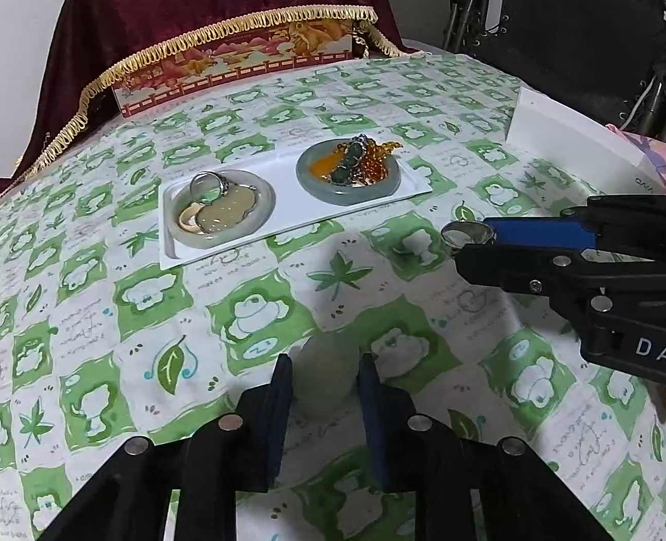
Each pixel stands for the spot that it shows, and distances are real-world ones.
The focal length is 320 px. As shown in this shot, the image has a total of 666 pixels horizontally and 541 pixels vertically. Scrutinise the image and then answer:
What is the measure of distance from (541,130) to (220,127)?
1.018 ft

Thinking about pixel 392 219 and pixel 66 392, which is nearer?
pixel 66 392

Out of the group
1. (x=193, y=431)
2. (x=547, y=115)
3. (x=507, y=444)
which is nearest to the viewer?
(x=507, y=444)

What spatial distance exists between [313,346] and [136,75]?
481 mm

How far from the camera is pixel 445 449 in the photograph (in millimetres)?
64

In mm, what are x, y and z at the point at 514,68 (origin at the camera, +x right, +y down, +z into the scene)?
(417, -467, 521)

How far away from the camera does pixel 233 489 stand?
0.191 ft

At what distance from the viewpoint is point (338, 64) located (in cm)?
40.6

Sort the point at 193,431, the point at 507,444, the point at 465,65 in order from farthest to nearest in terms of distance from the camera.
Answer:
the point at 465,65 → the point at 193,431 → the point at 507,444

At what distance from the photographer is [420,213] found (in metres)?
0.189

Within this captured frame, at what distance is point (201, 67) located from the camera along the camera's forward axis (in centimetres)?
37.9

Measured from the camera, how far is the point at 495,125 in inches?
11.27

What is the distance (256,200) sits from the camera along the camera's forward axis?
191 mm

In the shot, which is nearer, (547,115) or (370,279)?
(370,279)

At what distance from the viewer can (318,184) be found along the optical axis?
0.633ft

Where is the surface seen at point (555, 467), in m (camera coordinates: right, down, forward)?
(0.097, 0.083, 0.090)

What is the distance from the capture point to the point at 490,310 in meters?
0.143

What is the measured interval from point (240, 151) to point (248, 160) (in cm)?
2.2

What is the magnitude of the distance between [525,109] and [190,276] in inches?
12.20

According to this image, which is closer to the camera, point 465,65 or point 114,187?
point 114,187

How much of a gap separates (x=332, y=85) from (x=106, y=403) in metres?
0.387

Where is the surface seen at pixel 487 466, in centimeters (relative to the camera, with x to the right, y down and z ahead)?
(3.9, 4.8, 6.0)

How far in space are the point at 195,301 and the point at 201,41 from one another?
417 millimetres
